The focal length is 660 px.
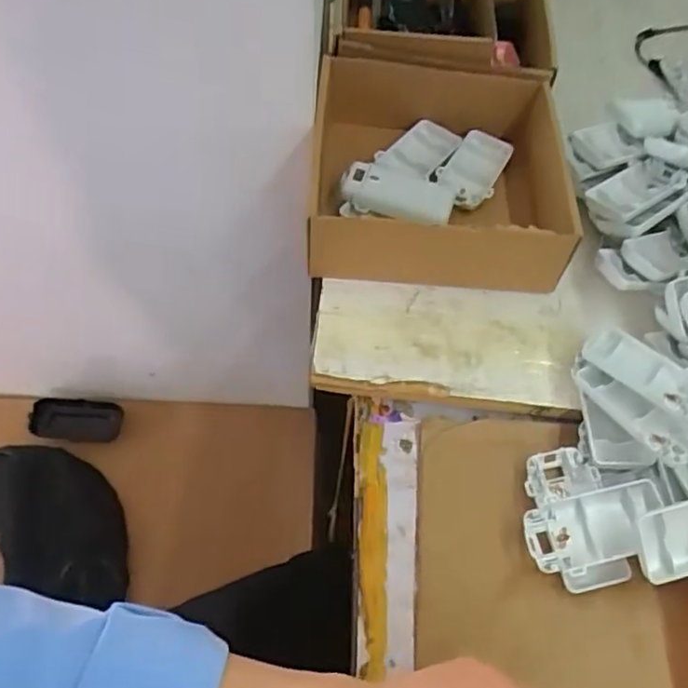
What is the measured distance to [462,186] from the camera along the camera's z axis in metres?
0.580

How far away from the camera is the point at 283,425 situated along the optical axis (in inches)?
35.65

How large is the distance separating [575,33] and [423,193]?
0.330m

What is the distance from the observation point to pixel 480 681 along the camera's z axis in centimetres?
34.6

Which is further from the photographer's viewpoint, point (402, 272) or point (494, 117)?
point (494, 117)

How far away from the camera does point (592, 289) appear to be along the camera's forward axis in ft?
1.774

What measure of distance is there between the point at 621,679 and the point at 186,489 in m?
0.600

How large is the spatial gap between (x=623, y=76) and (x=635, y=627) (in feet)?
1.876

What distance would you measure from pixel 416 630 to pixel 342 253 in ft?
0.880

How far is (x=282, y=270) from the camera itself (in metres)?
0.645

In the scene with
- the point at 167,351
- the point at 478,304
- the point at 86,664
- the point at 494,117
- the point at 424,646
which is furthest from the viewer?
the point at 167,351

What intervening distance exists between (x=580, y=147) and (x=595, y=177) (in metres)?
0.034

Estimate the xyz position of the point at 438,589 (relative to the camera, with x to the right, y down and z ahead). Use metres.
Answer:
(0.062, 0.161, 0.424)

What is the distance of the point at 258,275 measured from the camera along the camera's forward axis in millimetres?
648

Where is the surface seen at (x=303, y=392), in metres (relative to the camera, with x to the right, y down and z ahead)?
(-0.053, 0.064, 0.874)

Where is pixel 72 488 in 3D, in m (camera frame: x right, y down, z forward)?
(-0.330, 0.177, 0.828)

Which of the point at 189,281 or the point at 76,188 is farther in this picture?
the point at 189,281

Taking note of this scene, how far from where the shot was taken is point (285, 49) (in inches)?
16.68

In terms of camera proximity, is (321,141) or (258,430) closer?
(321,141)

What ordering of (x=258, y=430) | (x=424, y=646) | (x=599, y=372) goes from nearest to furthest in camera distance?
(x=424, y=646) → (x=599, y=372) → (x=258, y=430)

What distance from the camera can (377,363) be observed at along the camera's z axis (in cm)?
48.4

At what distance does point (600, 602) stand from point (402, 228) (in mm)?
289

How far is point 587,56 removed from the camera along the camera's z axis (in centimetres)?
70.0
